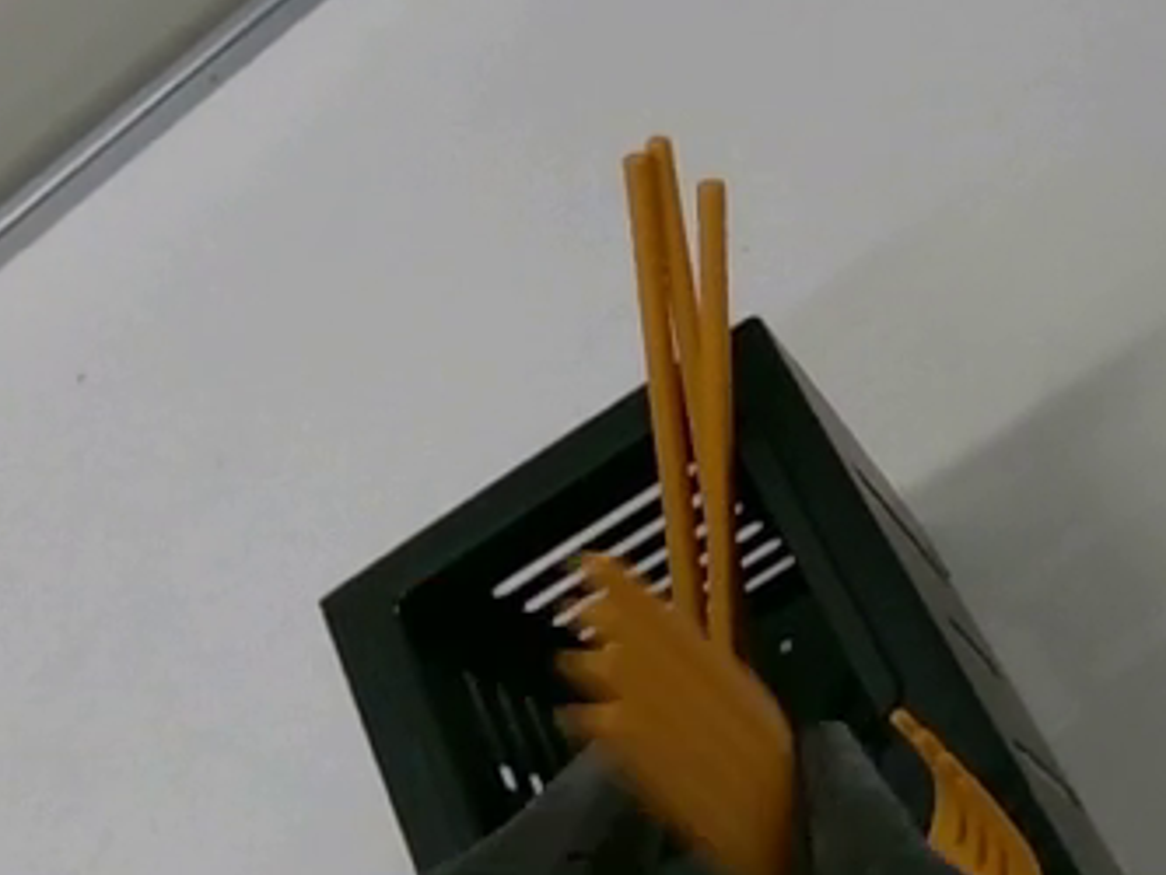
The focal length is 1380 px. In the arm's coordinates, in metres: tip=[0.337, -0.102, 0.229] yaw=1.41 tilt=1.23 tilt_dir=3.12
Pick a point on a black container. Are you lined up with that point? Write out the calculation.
Black container: at (449, 628)
Going straight down, the gripper lands at: (725, 750)
Gap right in the picture ≈ -0.103 m
Gap up in the picture ≈ 0.051 m
Picture right, in the arm's axes = (cos(yaw), sin(yaw)) = (cos(1.41), sin(1.41)) = (0.160, 0.987)
Picture up, in the arm's axes = (-sin(yaw), cos(yaw)) = (-0.987, 0.160)
Move = gap right × picture right + gap up × picture up = -0.103 × (0.160, 0.987) + 0.051 × (-0.987, 0.160) = (-0.067, -0.094) m
New position = tip + move = (0.337, -0.102) + (-0.067, -0.094) = (0.270, -0.196) m
Distance to move = √((-0.067)² + (-0.094)²) = 0.115 m
Lined up (within 0.02 m)? 0.115 ≥ 0.02, so no
